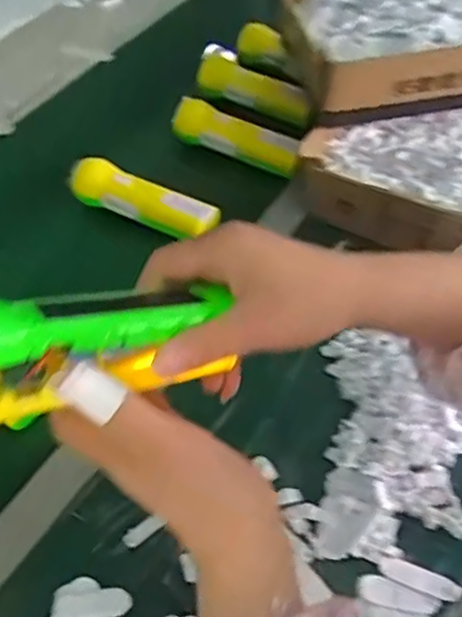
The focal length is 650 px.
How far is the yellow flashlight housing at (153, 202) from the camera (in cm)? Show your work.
Edge pixels: (71, 169), (211, 229)
Actual size ≈ 16.8 cm
Apparent size = √((211 - 71)² + (229 - 169)²) = 152 px
Depth = focal length · actual size / apparent size = 650 · 16.8 / 152 = 71.8 cm
